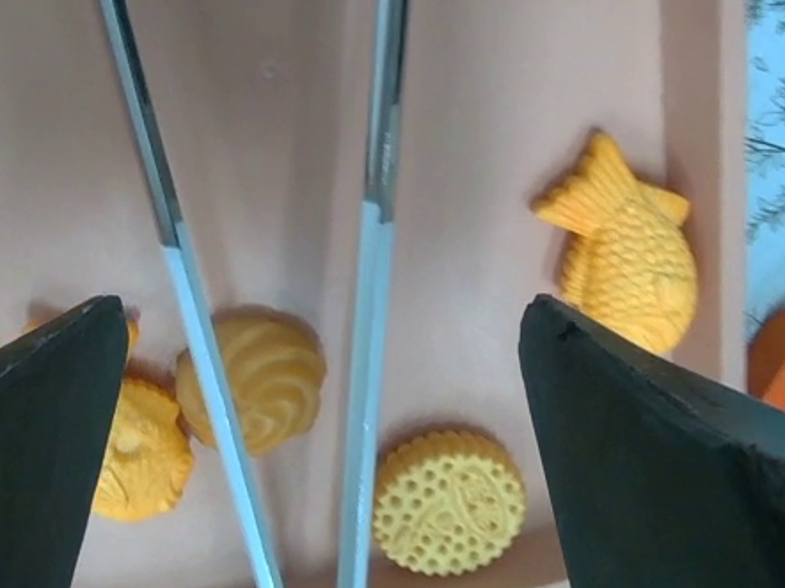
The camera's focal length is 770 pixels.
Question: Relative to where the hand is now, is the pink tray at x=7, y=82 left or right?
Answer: left

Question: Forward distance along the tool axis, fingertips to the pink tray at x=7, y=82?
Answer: 6.0 centimeters

